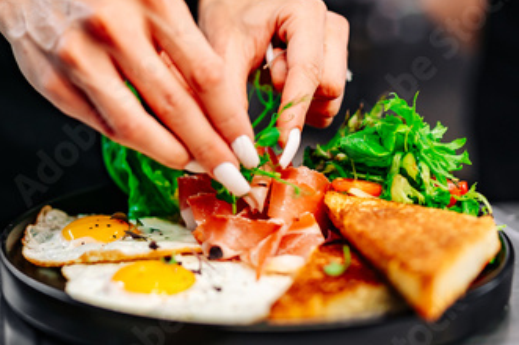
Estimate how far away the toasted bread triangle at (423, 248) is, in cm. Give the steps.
Edges: (326, 192), (443, 312)
Real size: about 8.3 cm
Apparent size = sqrt((443 - 326)^2 + (312 - 192)^2) = 168 px
Focal length: about 1560 px
Depth = focal length * real size / apparent size = 1560 * 8.3 / 168 = 77.1 cm
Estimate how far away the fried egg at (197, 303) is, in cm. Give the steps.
Edges: (62, 270), (287, 290)
Real size: about 11.2 cm
Apparent size = sqrt((287 - 62)^2 + (290 - 270)^2) = 226 px
Depth = focal length * real size / apparent size = 1560 * 11.2 / 226 = 77.3 cm
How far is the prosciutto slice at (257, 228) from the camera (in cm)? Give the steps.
Edges: (183, 219), (329, 220)
Real size: about 7.8 cm
Apparent size = sqrt((329 - 183)^2 + (220 - 219)^2) = 146 px
Depth = focal length * real size / apparent size = 1560 * 7.8 / 146 = 83.3 cm
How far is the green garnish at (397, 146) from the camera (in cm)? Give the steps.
Edges: (305, 149), (491, 211)
Real size: about 11.0 cm
Apparent size = sqrt((491 - 305)^2 + (211 - 149)^2) = 196 px
Depth = focal length * real size / apparent size = 1560 * 11.0 / 196 = 87.6 cm
